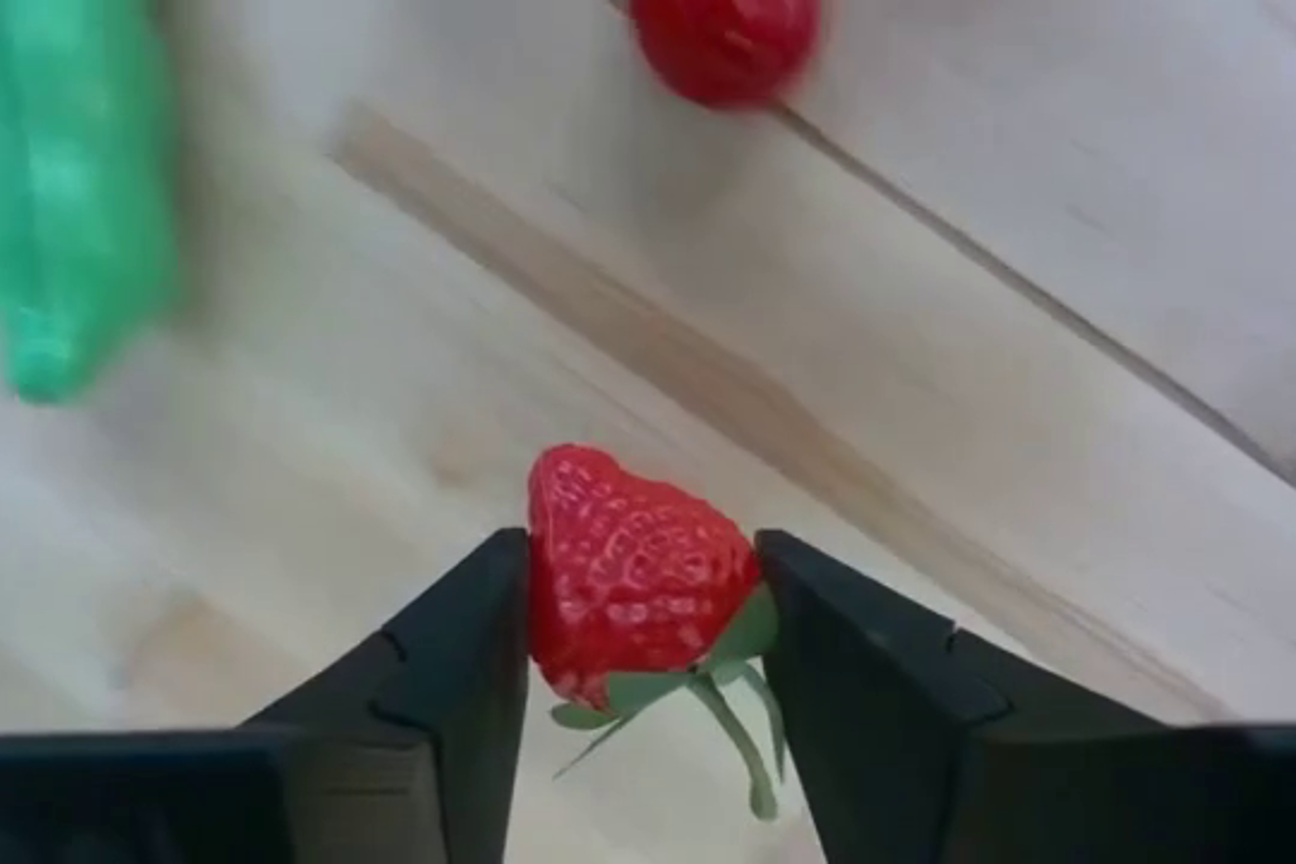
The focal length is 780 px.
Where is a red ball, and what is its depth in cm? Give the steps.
Position in the image: (726, 46)
Edge pixels: (644, 55), (810, 55)
Size in pixels = 810 - 644 = 166 px
Physical size ~ 2.1 cm
Depth = focal length * physical size / size in pixels = 780 * 2.1 / 166 = 9.9 cm
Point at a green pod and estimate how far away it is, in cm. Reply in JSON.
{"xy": [44, 68], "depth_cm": 10.5}
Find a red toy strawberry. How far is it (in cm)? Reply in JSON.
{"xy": [651, 601], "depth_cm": 10.0}
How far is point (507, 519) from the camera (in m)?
0.141
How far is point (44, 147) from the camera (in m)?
0.106
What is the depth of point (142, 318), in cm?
11.9
